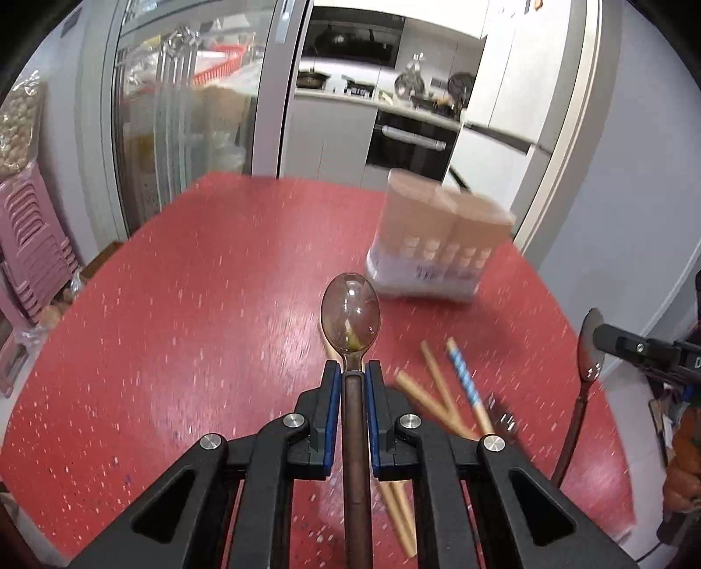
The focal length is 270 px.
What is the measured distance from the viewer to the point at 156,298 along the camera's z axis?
0.253 metres

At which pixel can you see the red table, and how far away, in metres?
(175, 307), 0.253 metres

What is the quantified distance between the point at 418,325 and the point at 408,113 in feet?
6.053

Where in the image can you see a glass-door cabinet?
[175,110]

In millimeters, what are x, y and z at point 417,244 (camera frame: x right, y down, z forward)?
(69, -60, 283)

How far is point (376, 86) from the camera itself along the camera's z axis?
1.787 m

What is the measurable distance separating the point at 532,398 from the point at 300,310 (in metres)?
0.287

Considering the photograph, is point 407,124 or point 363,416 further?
point 407,124

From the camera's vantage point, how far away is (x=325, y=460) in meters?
0.069

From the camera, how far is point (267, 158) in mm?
564

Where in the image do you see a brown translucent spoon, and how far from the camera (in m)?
[349, 313], 0.144 m

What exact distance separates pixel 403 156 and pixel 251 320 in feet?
6.242

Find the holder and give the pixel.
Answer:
(438,237)

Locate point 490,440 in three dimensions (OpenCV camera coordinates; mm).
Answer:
(40, 42, 65)

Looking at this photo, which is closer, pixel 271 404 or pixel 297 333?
pixel 271 404

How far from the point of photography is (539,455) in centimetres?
19.5

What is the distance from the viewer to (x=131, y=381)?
0.584 ft

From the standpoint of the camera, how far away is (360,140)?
1726 millimetres

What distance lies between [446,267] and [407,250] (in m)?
0.056

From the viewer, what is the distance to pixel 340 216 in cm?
47.5
